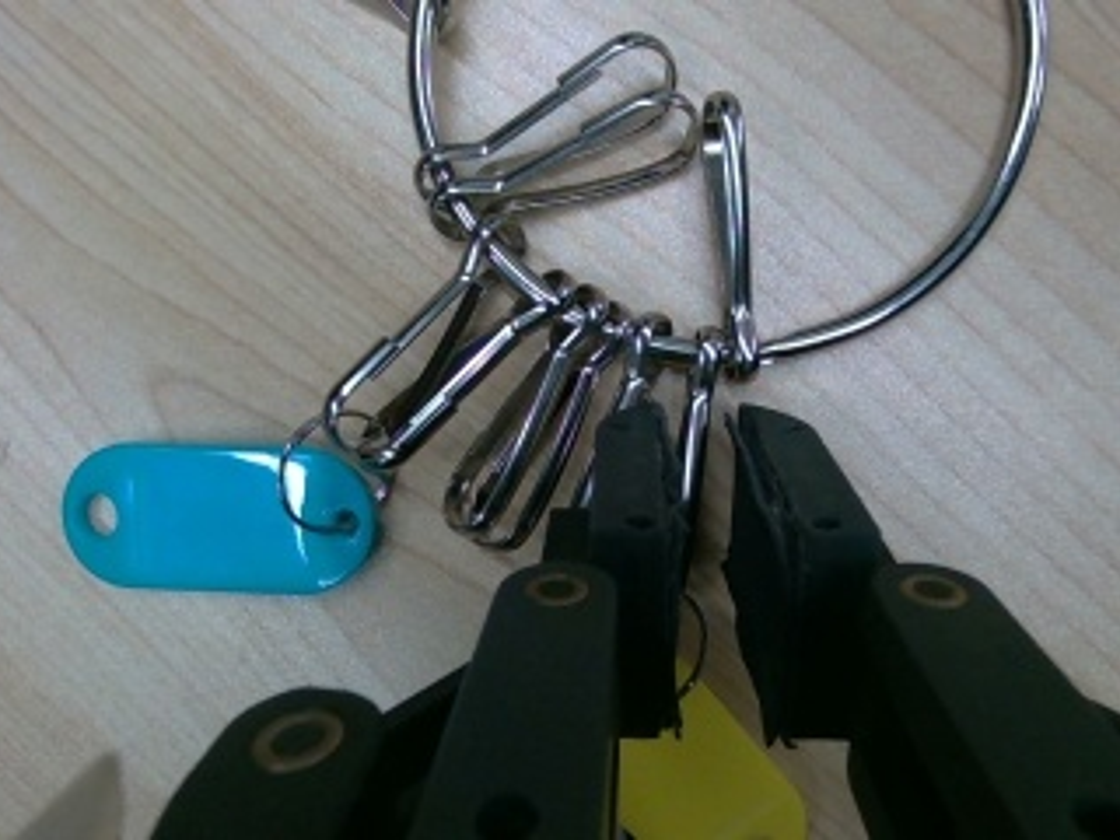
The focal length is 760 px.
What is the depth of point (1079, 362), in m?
0.111
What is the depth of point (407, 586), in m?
0.112
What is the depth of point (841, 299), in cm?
11.1
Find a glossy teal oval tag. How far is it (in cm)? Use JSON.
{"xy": [218, 516], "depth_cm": 10.7}
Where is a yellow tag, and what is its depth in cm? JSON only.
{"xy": [705, 778], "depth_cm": 11.0}
